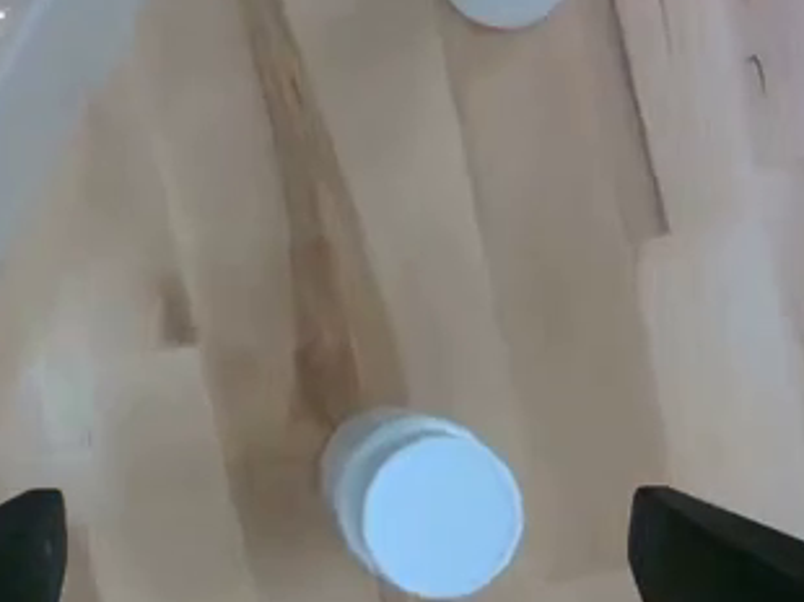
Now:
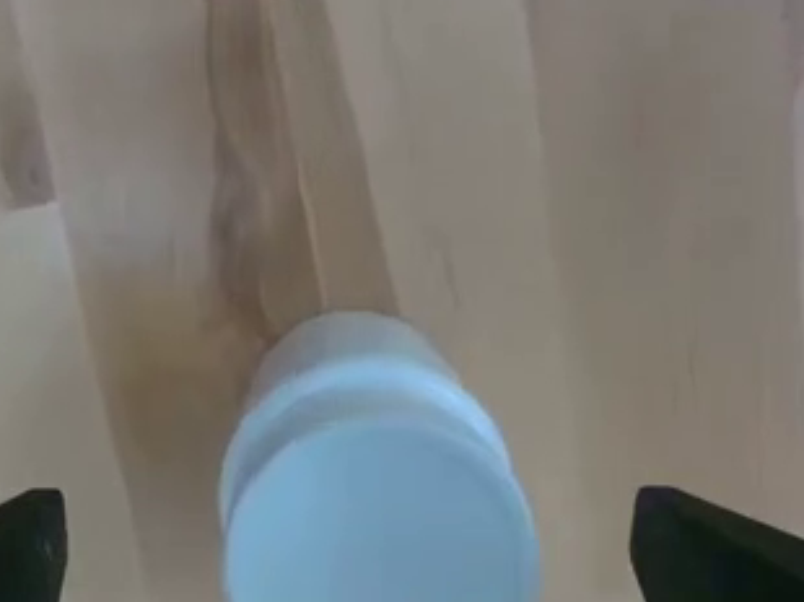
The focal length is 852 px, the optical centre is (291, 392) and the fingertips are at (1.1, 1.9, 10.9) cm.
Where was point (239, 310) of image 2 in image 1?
[314, 410]
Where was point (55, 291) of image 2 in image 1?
[194, 402]
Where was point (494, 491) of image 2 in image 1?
[503, 487]
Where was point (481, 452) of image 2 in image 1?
[495, 459]
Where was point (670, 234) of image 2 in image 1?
[571, 354]
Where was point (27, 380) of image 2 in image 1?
[174, 460]
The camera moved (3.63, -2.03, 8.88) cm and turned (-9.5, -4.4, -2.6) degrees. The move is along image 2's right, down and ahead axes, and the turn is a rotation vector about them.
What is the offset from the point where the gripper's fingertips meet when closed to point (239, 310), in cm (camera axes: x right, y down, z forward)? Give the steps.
In image 1: (314, 410)
Lens distortion: small
Without the rotation = (314, 410) rotated by (9.5, 4.4, 2.6) degrees = (383, 270)
Parallax in x = 383 - 239 = 144 px
Pixels from centre = 383 - 291 = 92 px
Depth = (focal length * move right - pixels from centre * move ahead) / parallax = (852 * 3.63 - 92 * 8.88) / 144 = (3092.76 - 816.96) / 144 = 2275.8 / 144 = 15.8 cm
Right of the camera = (x - centre x) * depth / focal length = (239 - 291) * 15.8 / 852 = -1.0 cm
Down from the camera = (y - centre y) * depth / focal length = (310 - 392) * 15.8 / 852 = -1.5 cm
From the fingertips = (right, down, depth) - fingertips = (-1.0, -1.5, 15.8) - (1.1, 1.9, 10.9) = (-2.1, -3.4, 4.9) cm
Is that point where the fingertips would close? no
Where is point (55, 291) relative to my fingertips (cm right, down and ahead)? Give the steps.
In image 1: (194, 402)
Lens distortion: small
Without the rotation = (194, 402) rotated by (9.5, 4.4, 2.6) degrees = (262, 257)
Parallax in x = 262 - 55 = 207 px
Pixels from centre = 262 - 291 = -29 px
Depth = (focal length * move right - pixels from centre * move ahead) / parallax = (852 * 3.63 - (-29) * 8.88) / 207 = (3092.76 - (-257.52)) / 207 = 3350.28 / 207 = 16.2 cm
Right of the camera = (x - centre x) * depth / focal length = (55 - 291) * 16.2 / 852 = -4.5 cm
Down from the camera = (y - centre y) * depth / focal length = (291 - 392) * 16.2 / 852 = -1.9 cm
From the fingertips = (right, down, depth) - fingertips = (-4.5, -1.9, 16.2) - (1.1, 1.9, 10.9) = (-5.6, -3.8, 5.3) cm
Is that point where the fingertips would close? no
